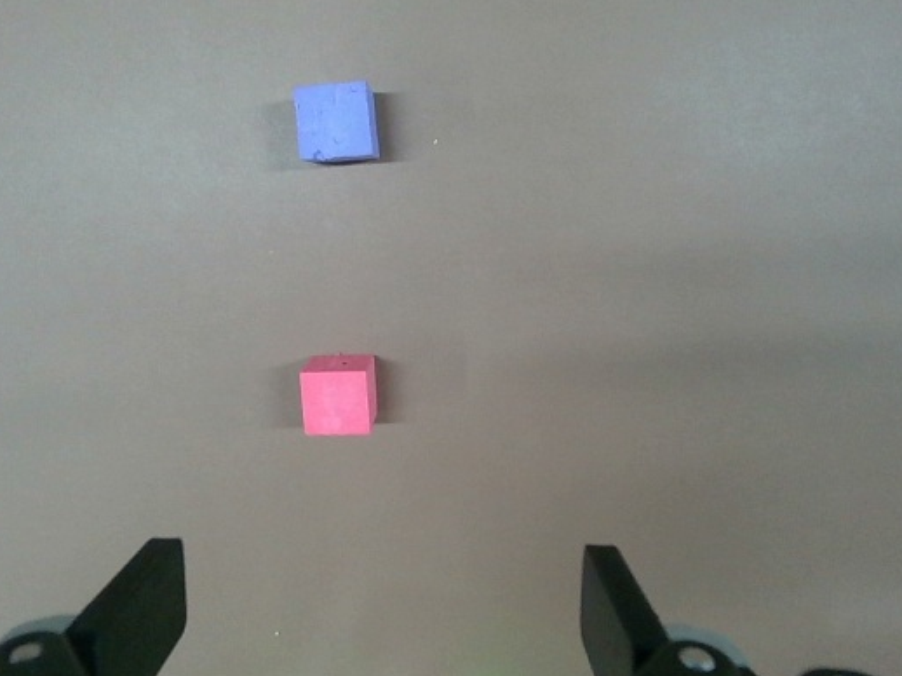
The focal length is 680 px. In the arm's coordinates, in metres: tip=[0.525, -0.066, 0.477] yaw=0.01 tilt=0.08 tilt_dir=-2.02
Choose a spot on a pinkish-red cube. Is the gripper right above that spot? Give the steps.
Pinkish-red cube: pixel (338, 396)
Spot straight below the gripper: (433, 313)
Offset right in the picture ≈ -0.085 m
Offset up in the picture ≈ -0.065 m
Picture right, in the arm's axes = (cos(yaw), sin(yaw)) = (cos(0.01), sin(0.01)) = (1.000, 0.010)
Picture up, in the arm's axes = (-sin(yaw), cos(yaw)) = (-0.010, 1.000)
Move = offset right × picture right + offset up × picture up = -0.085 × (1.000, 0.010) + (-0.065) × (-0.010, 1.000) = (-0.084, -0.066) m
Goal = tip + move = (0.525, -0.066) + (-0.084, -0.066) = (0.441, -0.132) m
Distance to move = √((-0.084)² + (-0.066)²) = 0.107 m
Lined up (within 0.02 m)? 0.107 ≥ 0.02, so no
